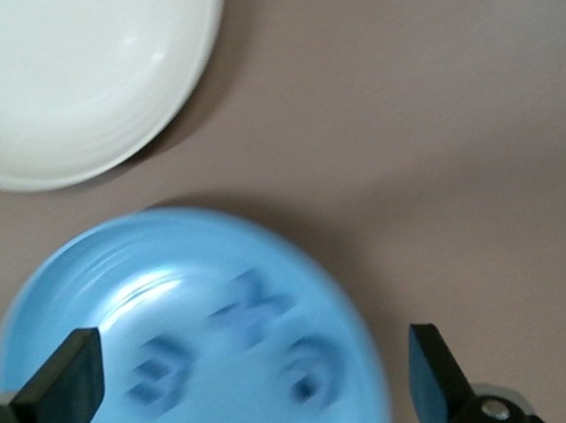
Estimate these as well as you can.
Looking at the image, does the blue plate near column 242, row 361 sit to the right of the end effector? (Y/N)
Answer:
N
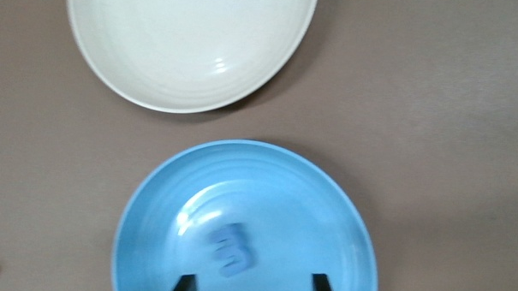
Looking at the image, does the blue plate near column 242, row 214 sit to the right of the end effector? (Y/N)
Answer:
N
